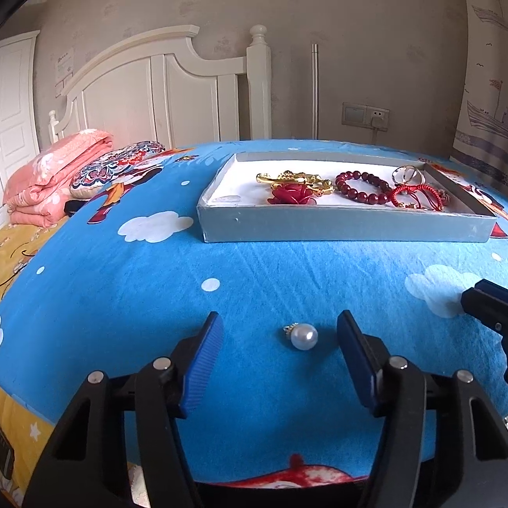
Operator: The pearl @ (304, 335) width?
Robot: 1.4 cm
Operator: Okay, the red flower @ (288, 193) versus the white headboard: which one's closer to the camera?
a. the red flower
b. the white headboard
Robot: a
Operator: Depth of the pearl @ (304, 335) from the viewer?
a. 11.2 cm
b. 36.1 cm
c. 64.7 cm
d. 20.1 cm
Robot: a
